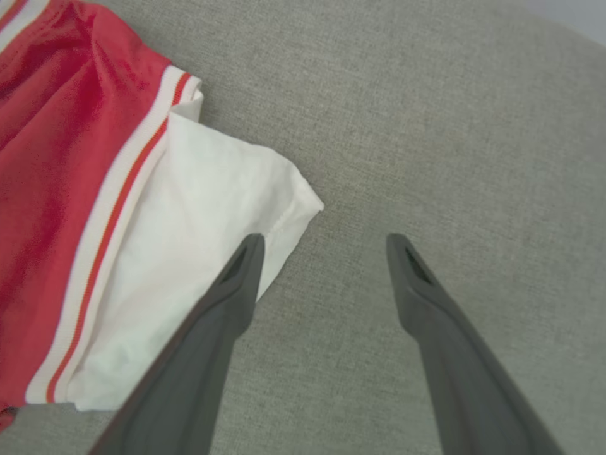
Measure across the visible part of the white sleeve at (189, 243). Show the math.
Real size: about 13.7 cm
Edges: (77, 407), (256, 146)
Apparent size = sqrt((256 - 77)^2 + (407 - 146)^2) = 316 px
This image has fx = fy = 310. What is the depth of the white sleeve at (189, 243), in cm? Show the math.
Depth = focal length * real size / apparent size = 310 * 13.7 / 316 = 13.4 cm
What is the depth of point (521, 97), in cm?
18.8
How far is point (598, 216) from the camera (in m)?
0.19
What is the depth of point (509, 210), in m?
0.18
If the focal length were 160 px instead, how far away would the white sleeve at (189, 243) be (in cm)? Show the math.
Depth = focal length * real size / apparent size = 160 * 13.7 / 316 = 6.9 cm
